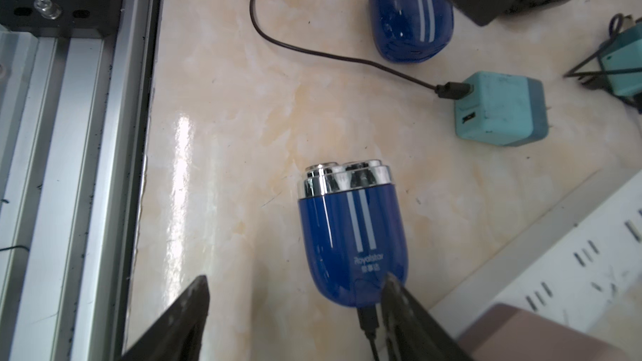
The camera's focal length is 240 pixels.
left or right: which way does the teal charger at (x=501, y=114) go to reach the blue shaver at (x=350, y=216)?
Answer:
left
If the gripper has to reach the teal charger at (x=501, y=114), which way should it move vertically in the image, up or down?
Answer:
up
To land on the teal charger at (x=501, y=114), should the white power strip at (x=569, y=263) move up or down on screen?
Answer:
up
Should a helper move the white power strip at (x=569, y=263) left or right, as seen here, to put it in line with the gripper?
Answer:
left
